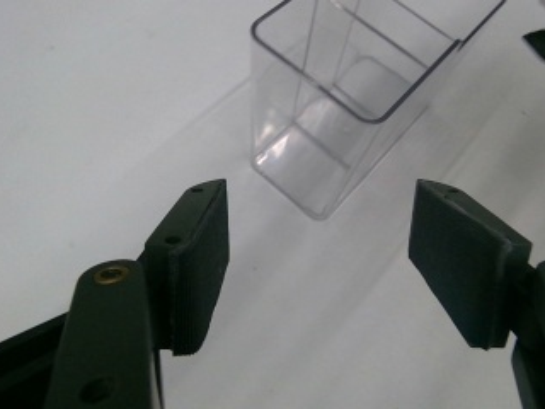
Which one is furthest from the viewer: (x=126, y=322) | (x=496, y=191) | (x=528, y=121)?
(x=528, y=121)

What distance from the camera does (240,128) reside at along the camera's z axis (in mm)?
239

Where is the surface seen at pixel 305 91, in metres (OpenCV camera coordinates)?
(0.012, -0.041, 0.134)

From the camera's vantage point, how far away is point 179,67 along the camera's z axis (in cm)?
25.4

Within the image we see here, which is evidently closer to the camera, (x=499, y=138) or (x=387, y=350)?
(x=387, y=350)

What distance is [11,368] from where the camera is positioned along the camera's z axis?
6.4 cm

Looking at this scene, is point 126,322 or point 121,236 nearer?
point 126,322

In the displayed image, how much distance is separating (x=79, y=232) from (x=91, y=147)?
2.10 inches

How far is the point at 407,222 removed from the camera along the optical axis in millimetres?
221

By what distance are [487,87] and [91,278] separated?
0.956ft

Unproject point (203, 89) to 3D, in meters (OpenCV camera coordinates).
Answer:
(-0.045, -0.076, 0.249)

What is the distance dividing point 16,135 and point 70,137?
0.102ft

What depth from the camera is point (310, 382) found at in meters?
0.187

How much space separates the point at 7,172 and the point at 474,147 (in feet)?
0.956

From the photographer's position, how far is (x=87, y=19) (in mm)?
265

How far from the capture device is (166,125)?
237 millimetres

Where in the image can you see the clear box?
(344,103)

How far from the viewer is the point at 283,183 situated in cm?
22.6
